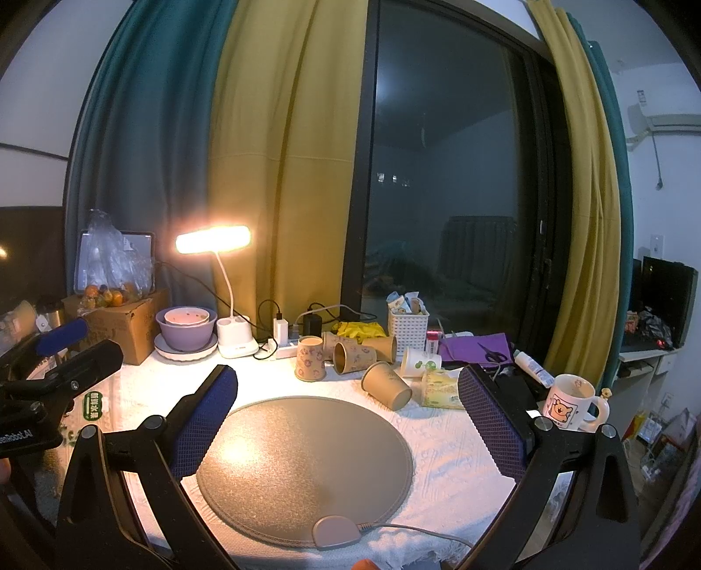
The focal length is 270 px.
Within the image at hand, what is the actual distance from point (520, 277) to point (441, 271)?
458 millimetres

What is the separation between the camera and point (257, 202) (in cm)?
60.1

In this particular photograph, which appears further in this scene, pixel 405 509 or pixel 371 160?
pixel 371 160

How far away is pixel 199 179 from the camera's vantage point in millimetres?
547

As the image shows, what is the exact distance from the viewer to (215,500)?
22.2 centimetres

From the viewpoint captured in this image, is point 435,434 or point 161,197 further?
point 161,197

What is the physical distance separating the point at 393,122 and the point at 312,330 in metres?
0.69

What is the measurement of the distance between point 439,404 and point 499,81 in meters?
1.35

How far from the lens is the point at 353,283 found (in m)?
0.78

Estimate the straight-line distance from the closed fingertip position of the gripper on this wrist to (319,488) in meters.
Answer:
0.27

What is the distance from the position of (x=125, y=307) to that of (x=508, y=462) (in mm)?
673

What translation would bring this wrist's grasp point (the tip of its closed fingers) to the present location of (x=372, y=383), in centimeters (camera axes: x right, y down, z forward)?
(4.6, 14.4, 35.2)

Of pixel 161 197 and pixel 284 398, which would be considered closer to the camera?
pixel 284 398

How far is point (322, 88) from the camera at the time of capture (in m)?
0.54

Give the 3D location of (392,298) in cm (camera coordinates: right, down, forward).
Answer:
(12.4, 3.3, 72.5)

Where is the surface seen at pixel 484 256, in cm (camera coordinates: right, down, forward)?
(55.7, -12.3, 98.5)

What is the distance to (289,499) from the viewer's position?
0.25m

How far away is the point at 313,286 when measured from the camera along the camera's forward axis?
2.329 feet

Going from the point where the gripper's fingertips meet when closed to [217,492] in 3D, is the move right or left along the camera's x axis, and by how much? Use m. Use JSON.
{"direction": "left", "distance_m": 0.163}

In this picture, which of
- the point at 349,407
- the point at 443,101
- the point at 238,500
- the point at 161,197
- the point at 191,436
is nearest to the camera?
the point at 191,436

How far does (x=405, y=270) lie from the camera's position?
0.87 m

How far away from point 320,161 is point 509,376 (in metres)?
0.67

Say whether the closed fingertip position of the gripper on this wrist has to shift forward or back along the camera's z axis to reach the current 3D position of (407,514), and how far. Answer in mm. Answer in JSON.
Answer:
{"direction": "forward", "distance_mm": 105}

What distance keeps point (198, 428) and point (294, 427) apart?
1.221ft

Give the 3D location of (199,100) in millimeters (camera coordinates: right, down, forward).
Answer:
(-362, -457, 473)

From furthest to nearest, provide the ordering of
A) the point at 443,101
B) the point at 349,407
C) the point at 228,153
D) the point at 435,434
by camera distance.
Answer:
the point at 443,101 > the point at 228,153 > the point at 349,407 > the point at 435,434

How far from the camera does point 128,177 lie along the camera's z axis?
52.0 cm
